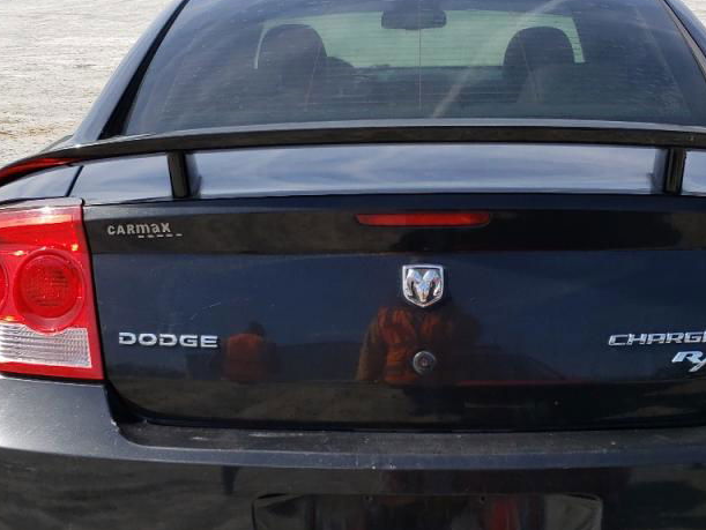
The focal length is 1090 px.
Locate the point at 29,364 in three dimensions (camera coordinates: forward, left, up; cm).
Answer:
(205, 61, -19)

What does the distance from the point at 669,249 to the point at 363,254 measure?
532 mm

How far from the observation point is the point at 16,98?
14.9 metres

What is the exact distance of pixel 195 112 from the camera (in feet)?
8.94

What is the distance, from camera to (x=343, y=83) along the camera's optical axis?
112 inches

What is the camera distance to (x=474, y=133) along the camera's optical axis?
6.97 feet

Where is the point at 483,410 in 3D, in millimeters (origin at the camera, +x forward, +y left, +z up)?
(1896, -229, -255)

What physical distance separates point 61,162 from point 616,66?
1468mm

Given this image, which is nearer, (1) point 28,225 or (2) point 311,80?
(1) point 28,225

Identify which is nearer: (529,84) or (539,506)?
(539,506)

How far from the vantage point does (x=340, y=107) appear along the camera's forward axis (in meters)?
2.70

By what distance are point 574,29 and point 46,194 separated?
63.7 inches

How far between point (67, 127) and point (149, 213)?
10.6 metres

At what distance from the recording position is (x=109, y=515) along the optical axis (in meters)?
1.95

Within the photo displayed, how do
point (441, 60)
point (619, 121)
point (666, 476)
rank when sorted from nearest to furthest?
point (666, 476)
point (619, 121)
point (441, 60)

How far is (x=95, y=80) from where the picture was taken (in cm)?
1690

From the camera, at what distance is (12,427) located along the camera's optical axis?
201cm

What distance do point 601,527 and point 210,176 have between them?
3.12 feet

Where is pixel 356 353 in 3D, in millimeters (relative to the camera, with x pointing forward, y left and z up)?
(1896, -6, -155)

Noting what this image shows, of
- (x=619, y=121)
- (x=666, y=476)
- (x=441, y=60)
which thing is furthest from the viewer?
(x=441, y=60)

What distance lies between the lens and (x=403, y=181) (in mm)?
1934

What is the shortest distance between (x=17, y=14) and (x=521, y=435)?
1675 inches
